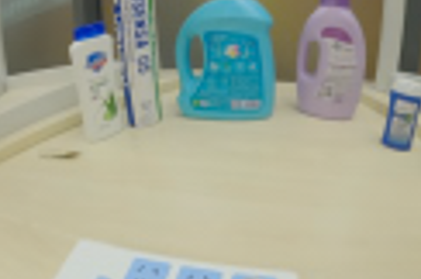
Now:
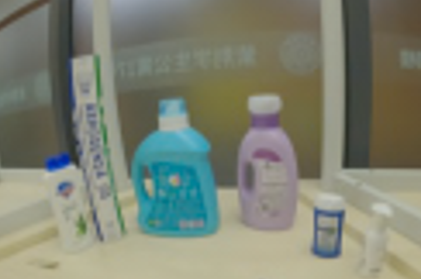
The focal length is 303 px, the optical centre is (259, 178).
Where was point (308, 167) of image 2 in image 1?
hidden
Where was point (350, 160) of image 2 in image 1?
[404, 65]
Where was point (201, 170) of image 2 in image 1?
[263, 43]
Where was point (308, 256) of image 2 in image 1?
[379, 147]
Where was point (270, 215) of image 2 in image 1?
[333, 101]
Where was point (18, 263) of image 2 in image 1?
[28, 160]
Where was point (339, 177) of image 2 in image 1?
[396, 77]
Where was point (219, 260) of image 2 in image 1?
[281, 142]
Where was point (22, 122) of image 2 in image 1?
[35, 26]
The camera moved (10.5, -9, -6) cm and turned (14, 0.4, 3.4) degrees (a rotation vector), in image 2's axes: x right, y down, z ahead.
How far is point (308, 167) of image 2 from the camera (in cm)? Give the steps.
Match in image 1: hidden, so can't triangulate
Depth ≈ 93.5 cm
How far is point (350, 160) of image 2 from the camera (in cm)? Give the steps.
Match in image 1: (404, 65)
Lens distortion: too large to triangulate
Depth ≈ 83.4 cm
